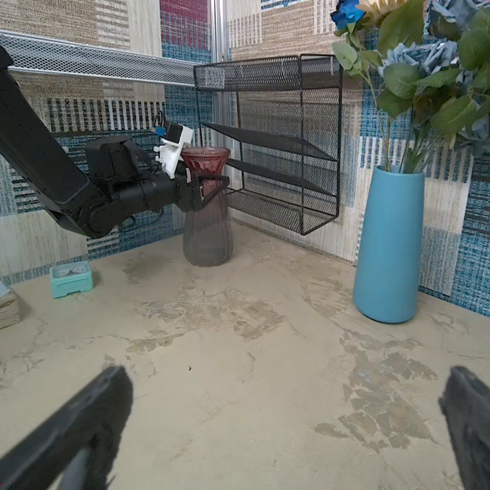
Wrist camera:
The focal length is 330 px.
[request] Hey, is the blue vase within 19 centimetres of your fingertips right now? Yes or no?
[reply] No
